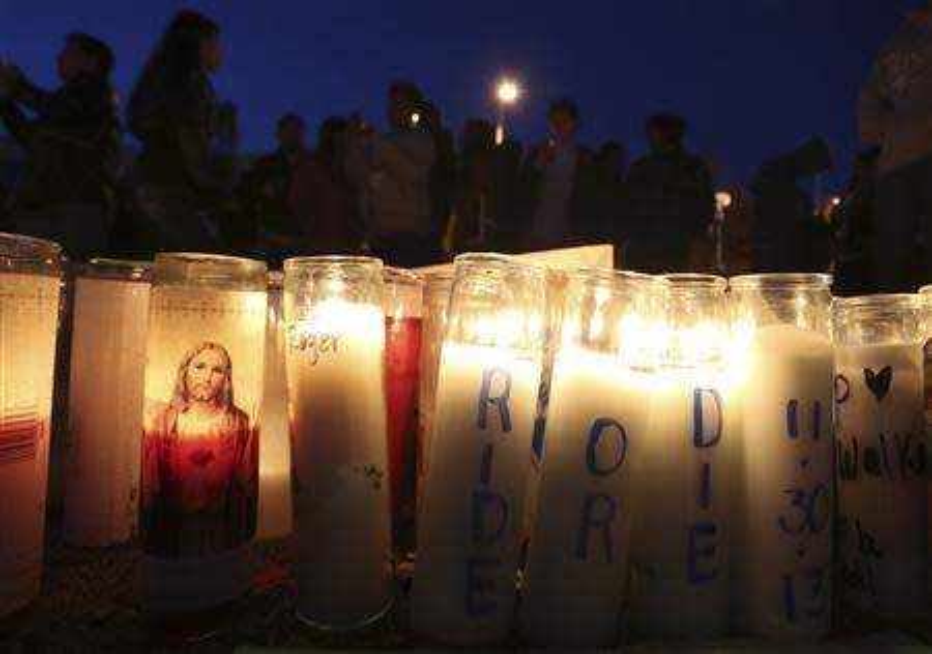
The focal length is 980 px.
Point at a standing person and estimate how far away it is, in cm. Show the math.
Location: (179, 141)
Edges: (175, 249), (183, 11)
Apparent size = sqrt((183 - 175)^2 + (249 - 11)^2) = 238 px
True size: about 89.4 cm
Depth = focal length * true size / apparent size = 980 * 89.4 / 238 = 368.1 cm
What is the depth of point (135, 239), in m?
3.954
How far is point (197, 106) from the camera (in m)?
3.688
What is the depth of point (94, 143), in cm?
386.3
